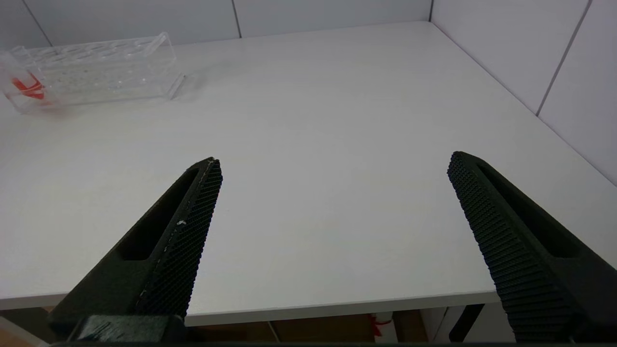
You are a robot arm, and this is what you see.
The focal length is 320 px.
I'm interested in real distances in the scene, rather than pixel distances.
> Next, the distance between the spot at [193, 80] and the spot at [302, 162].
33.3 cm.
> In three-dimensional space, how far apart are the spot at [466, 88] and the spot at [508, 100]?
6.1 cm.
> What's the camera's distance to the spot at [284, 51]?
64.9 cm.
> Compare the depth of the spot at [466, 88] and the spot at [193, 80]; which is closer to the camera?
The spot at [466, 88].
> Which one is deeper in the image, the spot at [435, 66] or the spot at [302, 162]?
The spot at [435, 66].
